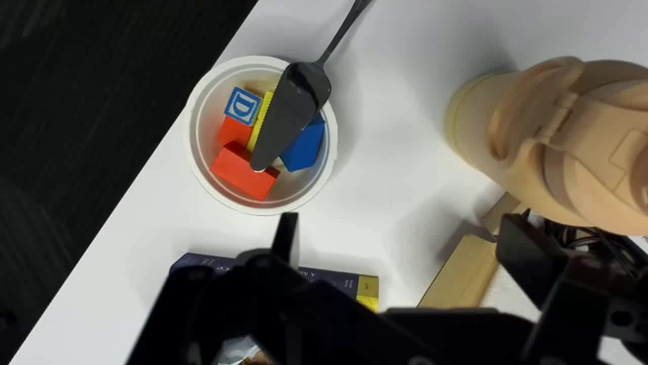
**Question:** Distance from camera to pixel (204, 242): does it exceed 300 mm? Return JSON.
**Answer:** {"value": true}

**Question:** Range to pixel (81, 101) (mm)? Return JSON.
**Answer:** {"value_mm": 1320}

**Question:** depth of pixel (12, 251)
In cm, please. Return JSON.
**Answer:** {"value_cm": 151.6}

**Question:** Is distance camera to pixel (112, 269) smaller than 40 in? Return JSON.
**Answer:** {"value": true}

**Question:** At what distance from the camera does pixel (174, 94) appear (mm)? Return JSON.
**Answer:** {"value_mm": 1253}

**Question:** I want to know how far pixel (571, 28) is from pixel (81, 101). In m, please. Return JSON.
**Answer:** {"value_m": 1.473}

